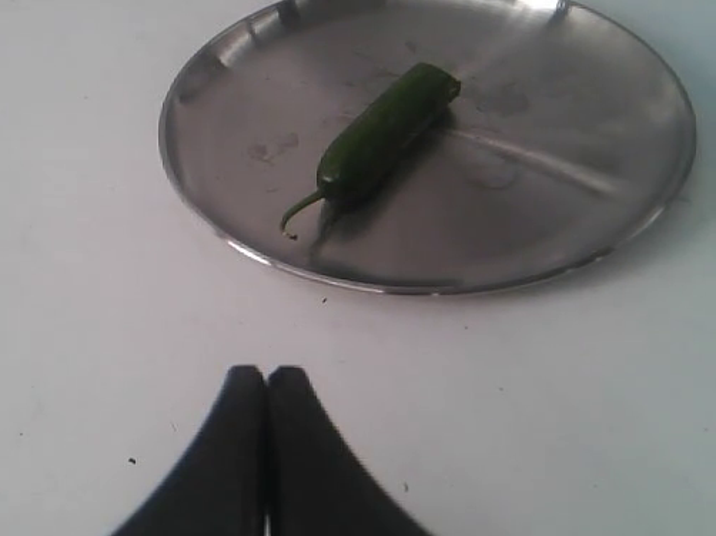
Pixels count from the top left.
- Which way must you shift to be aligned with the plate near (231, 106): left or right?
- Left
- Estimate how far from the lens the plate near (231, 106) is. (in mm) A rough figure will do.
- About 402 mm
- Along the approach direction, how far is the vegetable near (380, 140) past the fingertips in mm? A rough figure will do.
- About 229 mm
